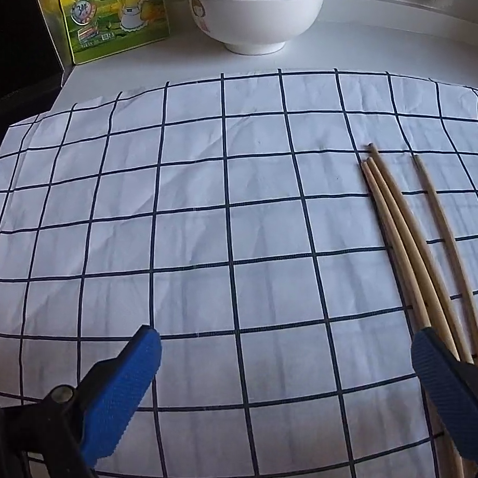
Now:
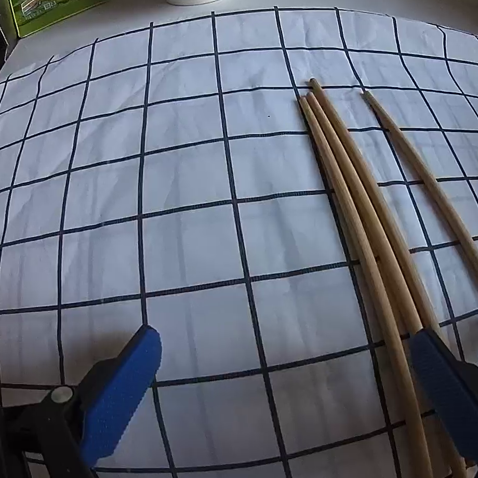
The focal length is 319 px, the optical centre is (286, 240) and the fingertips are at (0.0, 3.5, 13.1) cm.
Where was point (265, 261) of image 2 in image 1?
[340, 306]
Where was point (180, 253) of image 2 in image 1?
[270, 297]
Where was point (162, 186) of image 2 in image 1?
[248, 236]
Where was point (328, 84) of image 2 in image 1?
[383, 148]
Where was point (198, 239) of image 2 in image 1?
[285, 286]
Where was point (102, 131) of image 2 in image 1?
[185, 178]
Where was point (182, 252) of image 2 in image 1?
[272, 296]
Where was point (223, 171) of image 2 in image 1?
[302, 226]
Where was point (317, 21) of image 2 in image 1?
[371, 86]
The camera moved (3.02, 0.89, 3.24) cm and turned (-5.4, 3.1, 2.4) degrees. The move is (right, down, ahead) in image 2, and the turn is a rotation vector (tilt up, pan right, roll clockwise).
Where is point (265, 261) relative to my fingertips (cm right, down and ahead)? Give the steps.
Match in image 1: (340, 306)
Lens distortion: small
Corrected for the turn = (340, 306) rotated by (5.4, -3.1, -2.4) degrees = (324, 273)
Disparity in x = 324 - 265 = 59 px
Pixels from centre = 324 - 286 = 38 px
Depth = (focal length * move right - pixels from centre * move ahead) / disparity = (319 * 3.02 - 38 * 3.24) / 59 = (963.38 - 123.12) / 59 = 840.26 / 59 = 14.2 cm
Right of the camera = (x - centre x) * depth / focal length = (265 - 286) * 14.2 / 319 = -0.9 cm
Down from the camera = (y - centre y) * depth / focal length = (261 - 240) * 14.2 / 319 = 0.9 cm
Offset = (right, down, depth) - fingertips = (-0.9, 0.9, 14.2) - (0.0, 3.5, 13.1) = (-0.9, -2.6, 1.1) cm
Is that point where the fingertips would close? no
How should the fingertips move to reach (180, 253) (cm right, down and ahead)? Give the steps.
Match in image 1: (270, 297)
Lens distortion: small
Corrected for the turn = (270, 297) rotated by (5.4, -3.1, -2.4) degrees = (255, 268)
Disparity in x = 255 - 180 = 75 px
Pixels from centre = 255 - 286 = -31 px
Depth = (focal length * move right - pixels from centre * move ahead) / disparity = (319 * 3.02 - (-31) * 3.24) / 75 = (963.38 - (-100.44)) / 75 = 1063.82 / 75 = 14.2 cm
Right of the camera ~ -4.9 cm
Down from the camera ~ 0.6 cm
Offset = (right, down, depth) - fingertips = (-4.9, 0.6, 14.2) - (0.0, 3.5, 13.1) = (-4.9, -2.9, 1.1) cm
Is that point where the fingertips would close? no
